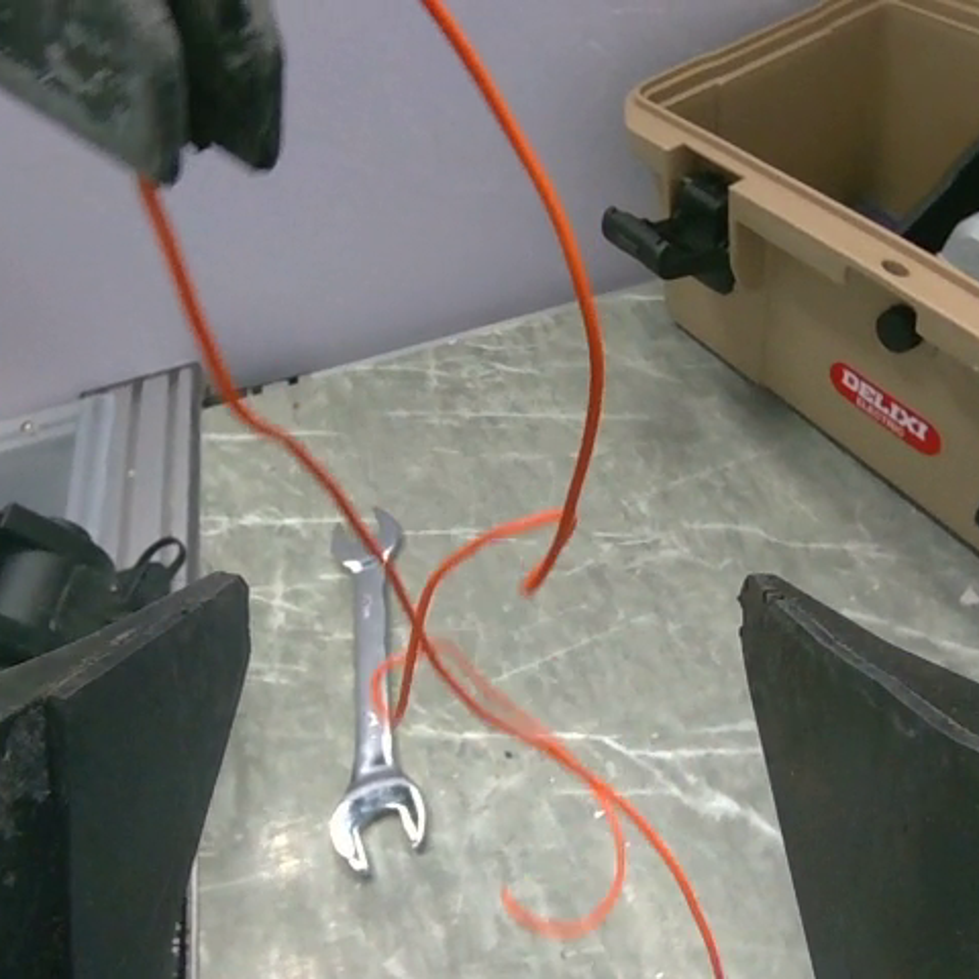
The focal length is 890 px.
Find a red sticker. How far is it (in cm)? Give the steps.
Position in the image: (859, 388)
Endpoints: (830, 370), (940, 447)
Size in pixels = √((940 - 830)² + (447 - 370)²) = 134 px
Physical size ≈ 7.6 cm
Depth = focal length × physical size / size in pixels = 890 × 7.6 / 134 = 50.5 cm
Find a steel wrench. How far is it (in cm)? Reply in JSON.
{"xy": [384, 794], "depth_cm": 45.3}
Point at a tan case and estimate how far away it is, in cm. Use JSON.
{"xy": [835, 111], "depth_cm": 61.6}
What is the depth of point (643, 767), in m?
0.448
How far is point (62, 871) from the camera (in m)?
0.090
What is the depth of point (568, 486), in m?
0.573
